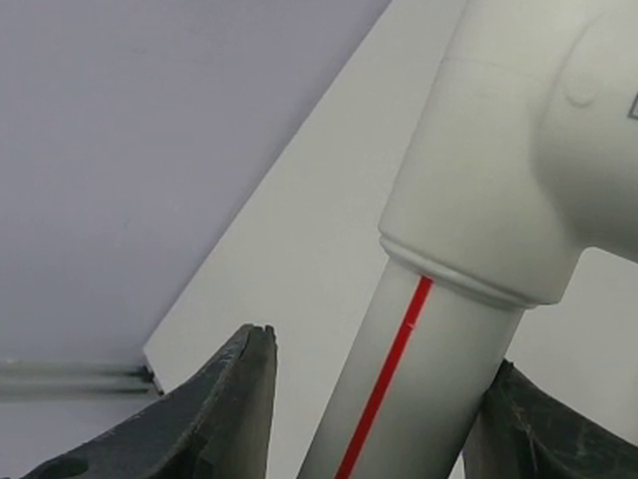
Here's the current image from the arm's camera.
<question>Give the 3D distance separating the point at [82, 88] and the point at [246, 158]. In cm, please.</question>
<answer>19</answer>
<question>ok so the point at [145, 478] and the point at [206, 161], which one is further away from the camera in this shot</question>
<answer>point at [206, 161]</answer>
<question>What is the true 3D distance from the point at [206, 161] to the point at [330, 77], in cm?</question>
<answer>15</answer>
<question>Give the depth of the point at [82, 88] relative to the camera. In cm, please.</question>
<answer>54</answer>
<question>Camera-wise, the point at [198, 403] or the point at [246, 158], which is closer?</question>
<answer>point at [198, 403]</answer>
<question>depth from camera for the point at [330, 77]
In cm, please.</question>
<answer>67</answer>
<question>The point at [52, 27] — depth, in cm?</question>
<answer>49</answer>
